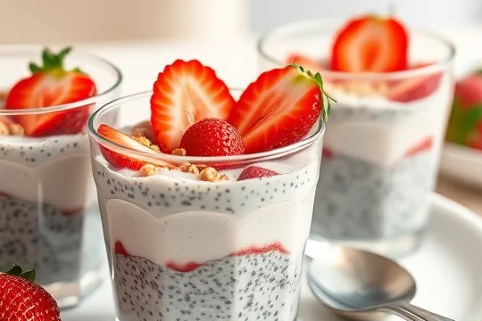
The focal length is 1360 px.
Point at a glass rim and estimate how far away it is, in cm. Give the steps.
Position in the image: (196, 159)
Edges: (89, 130), (321, 137)
Size in the image = √((321 - 89)² + (137 - 130)²) = 232 px
Physical size ≈ 7.5 cm
Depth = focal length · physical size / size in the image = 1360 · 7.5 / 232 = 44.0 cm
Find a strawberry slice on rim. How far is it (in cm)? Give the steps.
Position in the image: (278, 109)
Edges: (240, 134), (321, 80)
Size in the image = √((321 - 240)² + (134 - 80)²) = 97 px
Physical size ≈ 3.3 cm
Depth = focal length · physical size / size in the image = 1360 · 3.3 / 97 = 46.3 cm
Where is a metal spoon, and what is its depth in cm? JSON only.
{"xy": [390, 295], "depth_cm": 51.1}
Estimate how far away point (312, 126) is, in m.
0.47
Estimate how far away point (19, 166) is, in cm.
50.0
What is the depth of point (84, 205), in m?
0.52
